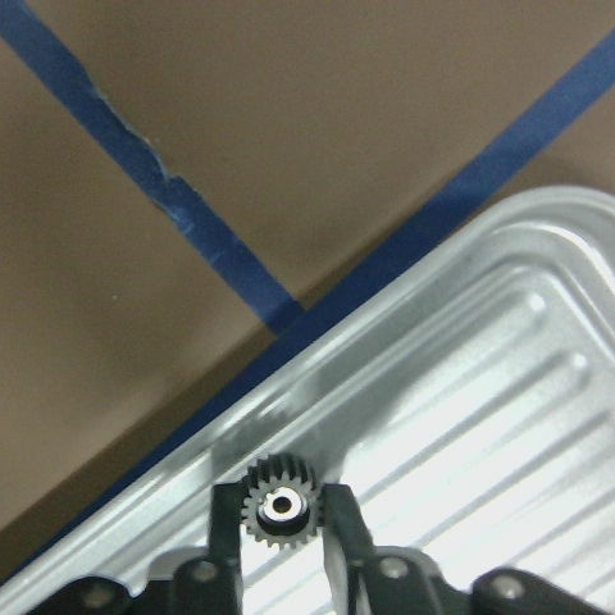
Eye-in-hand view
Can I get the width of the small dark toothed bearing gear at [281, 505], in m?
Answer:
roughly 0.018 m
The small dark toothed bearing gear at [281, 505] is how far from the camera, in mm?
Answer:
roughly 145 mm
